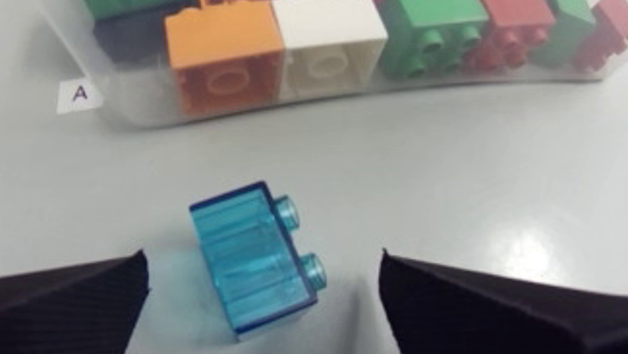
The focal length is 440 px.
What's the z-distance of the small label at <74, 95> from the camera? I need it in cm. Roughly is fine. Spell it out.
fourteen centimetres
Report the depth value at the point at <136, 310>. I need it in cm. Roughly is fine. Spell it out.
ten centimetres
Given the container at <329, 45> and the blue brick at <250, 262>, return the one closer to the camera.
the blue brick
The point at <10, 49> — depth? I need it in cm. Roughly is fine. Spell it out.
fourteen centimetres
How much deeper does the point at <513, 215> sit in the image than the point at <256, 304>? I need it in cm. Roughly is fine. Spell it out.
five centimetres
